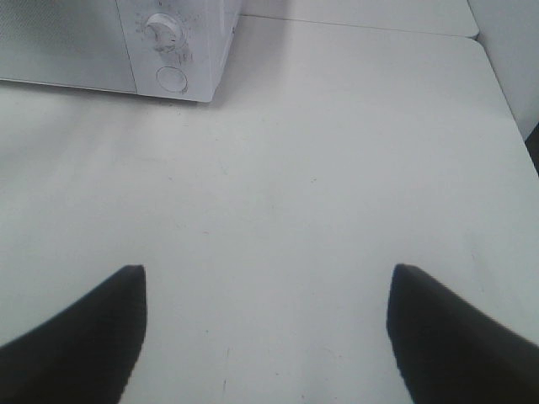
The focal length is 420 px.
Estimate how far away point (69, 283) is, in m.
0.375
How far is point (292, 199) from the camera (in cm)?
44.8
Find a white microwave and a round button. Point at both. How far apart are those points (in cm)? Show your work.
White microwave: pixel (157, 48), depth ≈ 44.6 cm
Round button: pixel (171, 77), depth ≈ 49.3 cm
Difference in the image plane ≈ 1.9 cm
Depth difference = 49.3 − 44.6 = 4.7 cm
Distance = √(difference in the image plane² + depth difference²) = √(1.9² + 4.7²) = 5.1 cm
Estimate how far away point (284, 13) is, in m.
0.695
